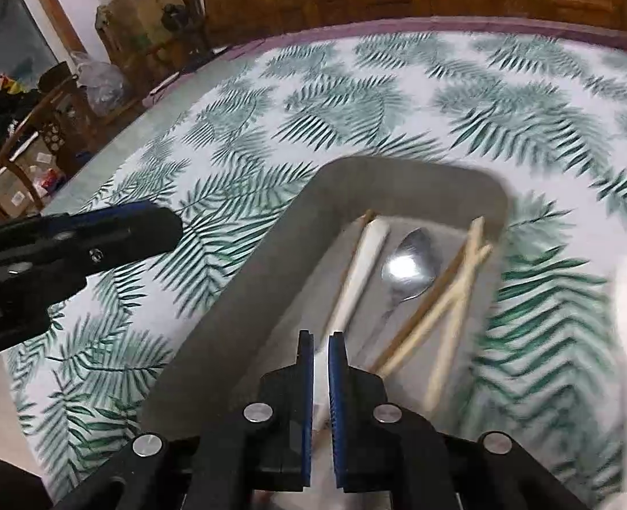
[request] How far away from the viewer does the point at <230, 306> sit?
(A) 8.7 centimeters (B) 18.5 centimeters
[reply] B
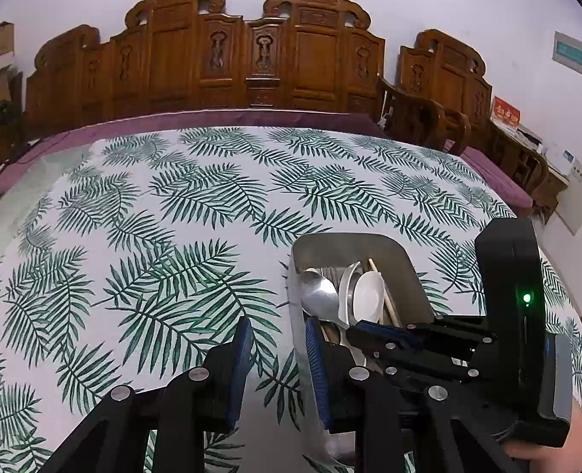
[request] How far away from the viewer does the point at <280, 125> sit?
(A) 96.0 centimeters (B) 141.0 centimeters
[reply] A
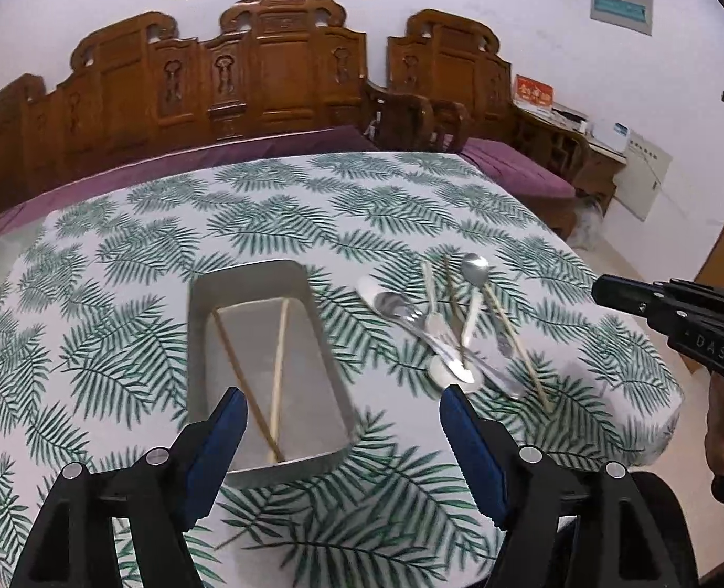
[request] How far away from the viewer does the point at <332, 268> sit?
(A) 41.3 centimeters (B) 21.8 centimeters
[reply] A
